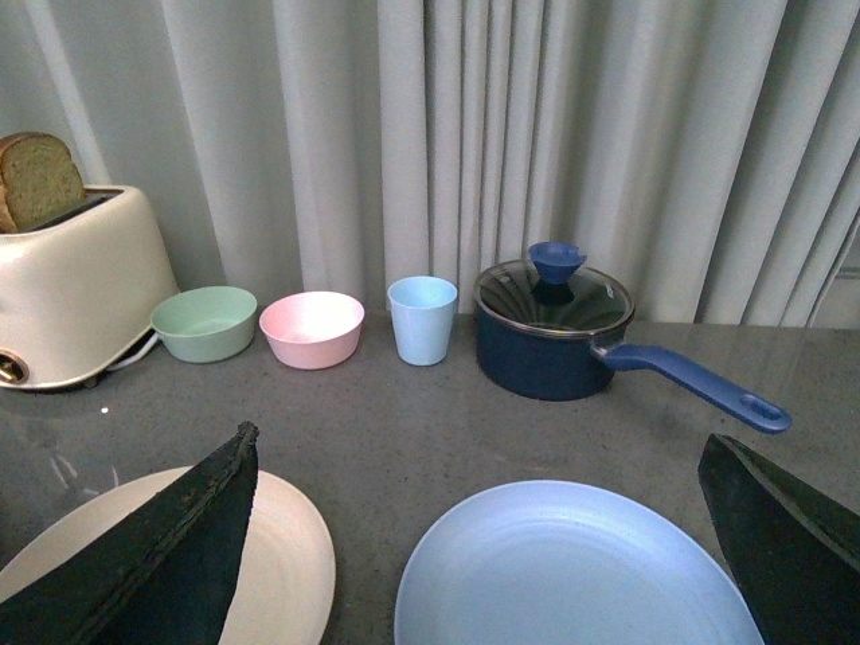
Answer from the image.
Which one's closer to the fingers, the long handle or the cream-beige plate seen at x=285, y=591?

The cream-beige plate.

